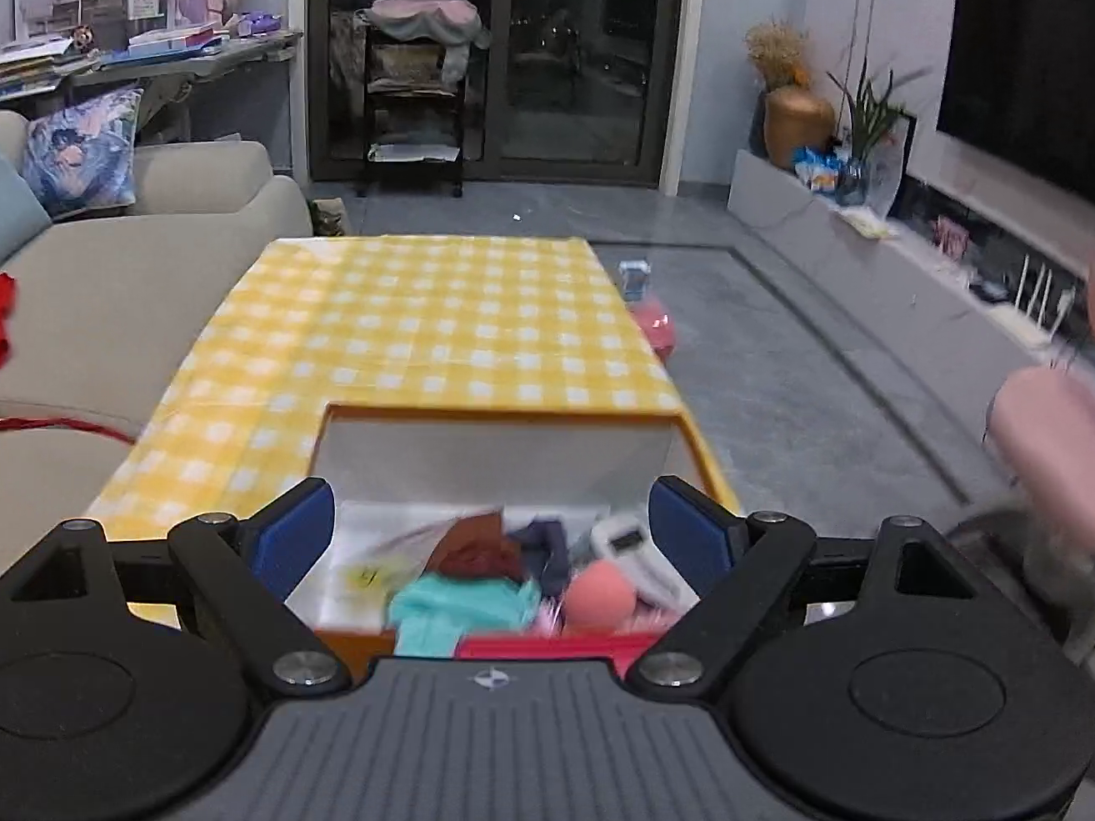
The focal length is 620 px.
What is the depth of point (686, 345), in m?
1.597
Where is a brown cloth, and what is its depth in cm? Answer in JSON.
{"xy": [476, 552], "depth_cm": 44.8}
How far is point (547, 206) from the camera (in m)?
2.502
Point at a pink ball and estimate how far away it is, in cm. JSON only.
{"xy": [601, 597], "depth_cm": 40.4}
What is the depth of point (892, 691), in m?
0.047
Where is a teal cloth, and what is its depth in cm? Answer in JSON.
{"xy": [443, 600], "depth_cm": 38.0}
